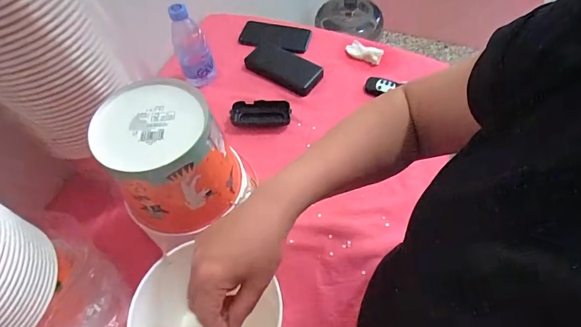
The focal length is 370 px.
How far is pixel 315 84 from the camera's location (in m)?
0.742

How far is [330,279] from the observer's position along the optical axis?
0.536 m

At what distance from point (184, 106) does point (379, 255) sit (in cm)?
34.4

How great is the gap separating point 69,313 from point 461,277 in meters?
0.472

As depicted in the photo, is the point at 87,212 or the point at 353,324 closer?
the point at 353,324

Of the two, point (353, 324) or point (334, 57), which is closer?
point (353, 324)

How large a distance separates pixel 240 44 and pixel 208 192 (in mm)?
456

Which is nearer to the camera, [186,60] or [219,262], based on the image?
[219,262]

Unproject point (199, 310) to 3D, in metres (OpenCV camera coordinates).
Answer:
(-0.075, 0.121, 0.305)

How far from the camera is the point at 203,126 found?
40.5cm

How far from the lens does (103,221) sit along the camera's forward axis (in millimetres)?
610

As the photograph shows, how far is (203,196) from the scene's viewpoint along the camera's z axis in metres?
0.436

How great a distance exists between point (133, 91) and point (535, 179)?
0.444 m

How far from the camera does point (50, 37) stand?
37.8cm

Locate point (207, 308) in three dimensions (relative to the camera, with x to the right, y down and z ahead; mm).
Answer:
(-68, 119, 305)

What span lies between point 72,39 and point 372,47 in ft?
1.813

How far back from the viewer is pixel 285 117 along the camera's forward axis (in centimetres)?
68.5

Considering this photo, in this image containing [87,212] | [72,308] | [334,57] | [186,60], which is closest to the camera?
[72,308]

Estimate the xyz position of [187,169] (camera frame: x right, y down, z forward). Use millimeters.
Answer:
(-110, 7, 395)

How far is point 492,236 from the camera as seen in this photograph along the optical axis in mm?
405

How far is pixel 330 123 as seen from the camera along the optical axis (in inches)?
27.03

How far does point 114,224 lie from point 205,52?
0.355 meters

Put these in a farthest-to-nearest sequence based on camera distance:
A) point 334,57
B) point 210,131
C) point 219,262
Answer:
point 334,57 → point 210,131 → point 219,262
